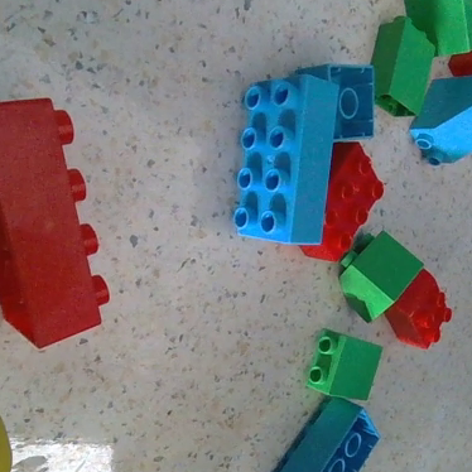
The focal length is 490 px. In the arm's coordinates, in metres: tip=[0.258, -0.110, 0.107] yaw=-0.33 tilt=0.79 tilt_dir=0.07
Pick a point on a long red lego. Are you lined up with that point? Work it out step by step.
Long red lego: at (28, 224)
Where the gripper would land if lowered vertically: (52, 322)
Gap right in the picture ~ -0.015 m
Gap up in the picture ~ 0.037 m
Picture right, in the arm's axes = (cos(yaw), sin(yaw)) = (cos(-0.33), sin(-0.33)) = (0.946, -0.324)
Picture up, in the arm's axes = (-sin(yaw), cos(yaw)) = (0.324, 0.946)
Move = gap right * picture right + gap up * picture up = -0.015 * (0.946, -0.324) + 0.037 * (0.324, 0.946) = (-0.002, 0.040) m
New position = tip + move = (0.258, -0.110) + (-0.002, 0.040) = (0.256, -0.070) m
Length of the move = sqrt((-0.002)**2 + 0.040**2) = 0.040 m
Lined up (within 0.02 m)? 0.040 >= 0.02, so no
